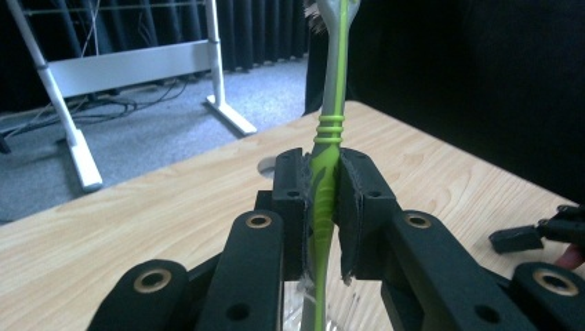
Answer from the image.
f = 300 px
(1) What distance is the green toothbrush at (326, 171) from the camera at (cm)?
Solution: 9.8 cm
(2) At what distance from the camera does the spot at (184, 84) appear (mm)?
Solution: 1957 mm
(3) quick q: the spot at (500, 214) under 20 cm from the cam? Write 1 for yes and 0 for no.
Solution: 0
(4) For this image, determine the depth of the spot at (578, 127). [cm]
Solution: 89.3 cm
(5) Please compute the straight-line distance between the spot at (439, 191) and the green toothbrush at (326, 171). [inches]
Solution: 12.8 in
